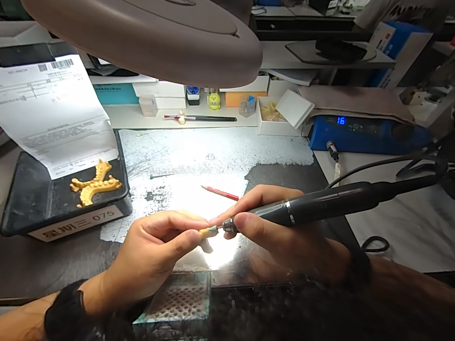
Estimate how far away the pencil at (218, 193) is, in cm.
37.9
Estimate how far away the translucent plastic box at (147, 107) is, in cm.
54.4
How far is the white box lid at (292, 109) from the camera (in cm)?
47.6
